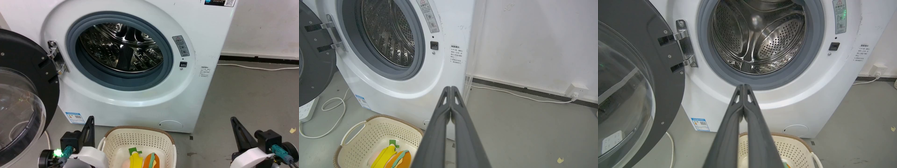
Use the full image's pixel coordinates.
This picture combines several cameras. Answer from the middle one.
the point at (323, 37) depth estimate:
389 mm
distance from camera to the point at (463, 60):
292 mm
camera depth of the point at (482, 64):
855 mm
the point at (519, 124) depth (from camera):
665 mm
depth margin the point at (508, 95) over the point at (505, 151):
301 mm
depth of the point at (339, 112):
712 mm
